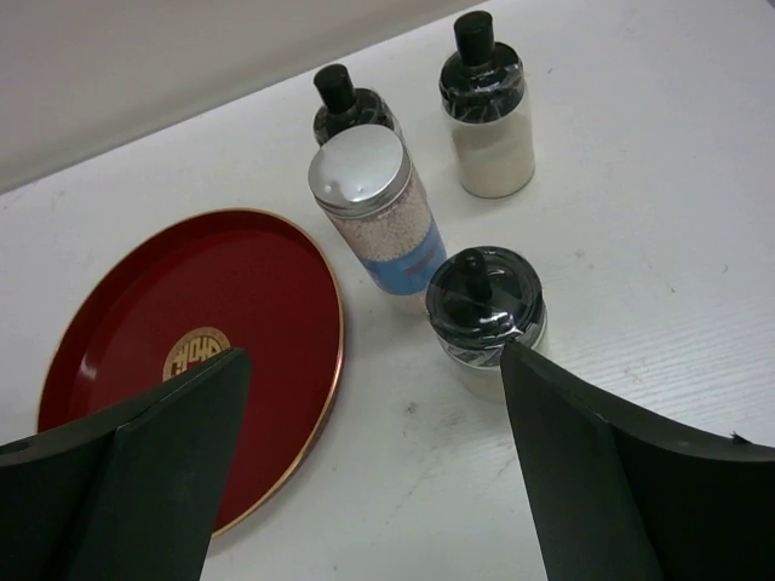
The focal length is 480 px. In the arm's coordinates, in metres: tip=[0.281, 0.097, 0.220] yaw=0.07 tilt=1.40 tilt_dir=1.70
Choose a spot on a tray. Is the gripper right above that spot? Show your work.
Tray: at (183, 351)
Where the gripper would land: (482, 465)
Gap right in the image ~ -0.256 m
Gap up in the image ~ 0.113 m
Image right, in the arm's axes = (cos(yaw), sin(yaw)) = (cos(0.07), sin(0.07)) = (0.998, 0.070)
Image up, in the arm's axes = (-sin(yaw), cos(yaw)) = (-0.070, 0.998)
Move = gap right * image right + gap up * image up = -0.256 * (0.998, 0.070) + 0.113 * (-0.070, 0.998) = (-0.263, 0.095) m
New position = tip + move = (0.281, 0.097) + (-0.263, 0.095) = (0.018, 0.192) m
Distance to move = sqrt((-0.263)**2 + 0.095**2) = 0.280 m
Lined up (within 0.02 m)? 0.280 >= 0.02, so no
